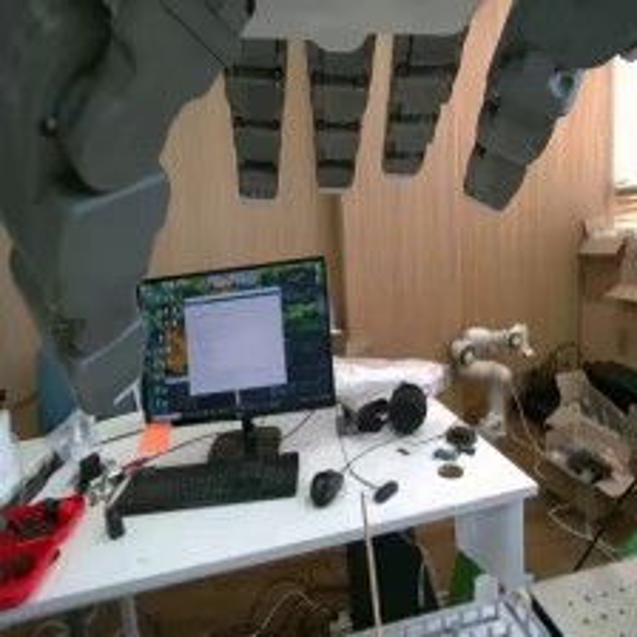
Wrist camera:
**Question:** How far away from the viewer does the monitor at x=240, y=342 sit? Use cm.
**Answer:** around 110.1 cm

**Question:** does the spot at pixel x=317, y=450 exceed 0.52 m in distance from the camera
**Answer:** yes

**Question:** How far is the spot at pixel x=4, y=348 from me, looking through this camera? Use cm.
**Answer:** around 251.3 cm

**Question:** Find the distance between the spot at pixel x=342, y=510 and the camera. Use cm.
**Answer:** around 83.1 cm

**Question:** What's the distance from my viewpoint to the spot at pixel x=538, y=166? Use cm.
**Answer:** around 293.3 cm

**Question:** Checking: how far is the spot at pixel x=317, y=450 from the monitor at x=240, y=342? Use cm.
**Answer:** around 31.3 cm

